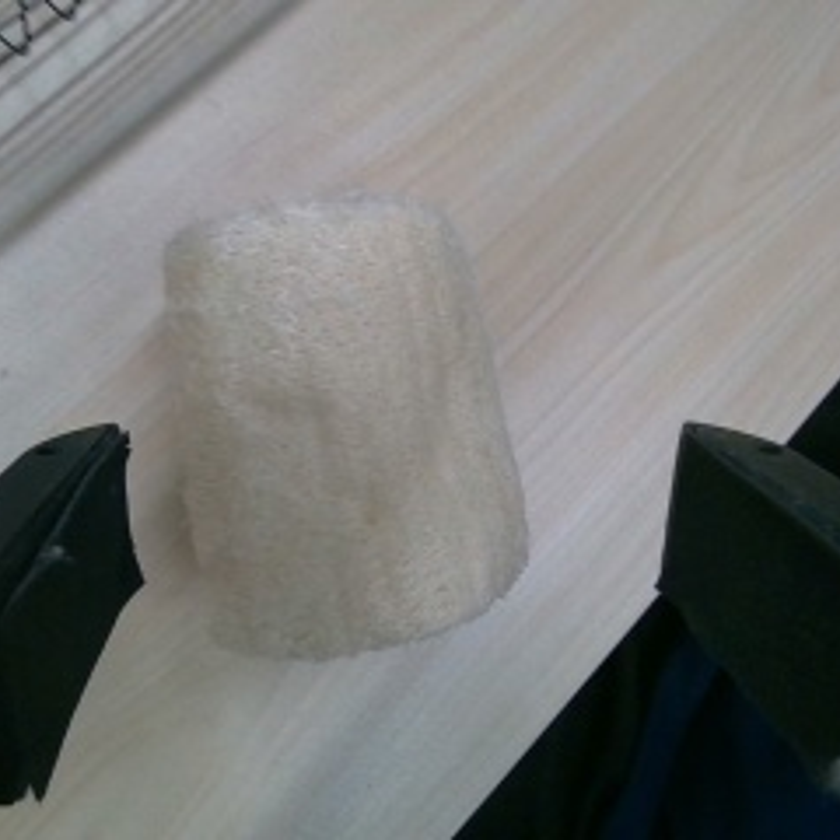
the depth at the sponge at (x=337, y=435)? I need it in cm. Return JSON.
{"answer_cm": 12.6}
open gripper how much for the sponge at (x=337, y=435)? I need it in cm. Return JSON.
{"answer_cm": 6.2}
